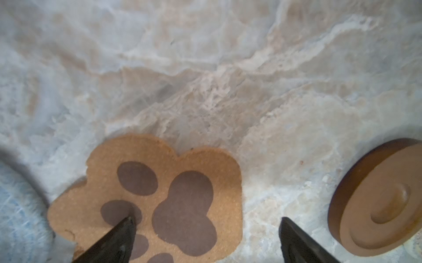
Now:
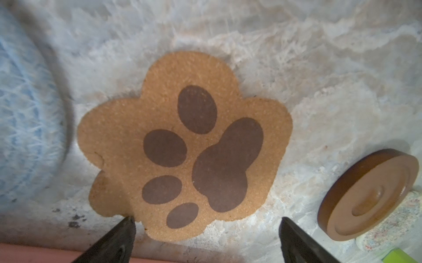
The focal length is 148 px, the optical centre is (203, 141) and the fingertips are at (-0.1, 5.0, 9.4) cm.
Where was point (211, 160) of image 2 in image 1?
[167, 213]
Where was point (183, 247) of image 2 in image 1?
out of view
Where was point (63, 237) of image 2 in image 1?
out of view
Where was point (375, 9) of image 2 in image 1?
[291, 28]
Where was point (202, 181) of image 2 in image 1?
[165, 232]
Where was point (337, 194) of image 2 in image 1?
[339, 205]
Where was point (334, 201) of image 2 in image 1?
[339, 213]
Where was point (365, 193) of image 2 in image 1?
[384, 195]
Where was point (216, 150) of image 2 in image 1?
[168, 204]
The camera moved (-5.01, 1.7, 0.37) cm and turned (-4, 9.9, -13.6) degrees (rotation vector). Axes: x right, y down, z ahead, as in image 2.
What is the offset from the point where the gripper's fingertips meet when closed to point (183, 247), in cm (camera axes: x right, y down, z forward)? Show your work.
In image 1: out of view, so can't triangulate
Depth ≈ 12.5 cm
Right of the camera ≈ -1.7 cm
Down from the camera ≈ 8.3 cm
Offset = (right, down, depth) - fingertips = (-1.7, 8.3, 12.5) - (-0.1, 5.0, 9.4) = (-1.6, 3.3, 3.1) cm
Would closing now pinch that exact spot? no
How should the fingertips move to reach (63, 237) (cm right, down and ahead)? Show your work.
In image 1: out of view, so can't triangulate
Depth ≈ 9.4 cm
Right of the camera ≈ -9.0 cm
Down from the camera ≈ 5.7 cm
Offset = (right, down, depth) - fingertips = (-9.0, 5.7, 9.4) - (-0.1, 5.0, 9.4) = (-8.9, 0.7, 0.0) cm
Would closing now pinch that exact spot? no
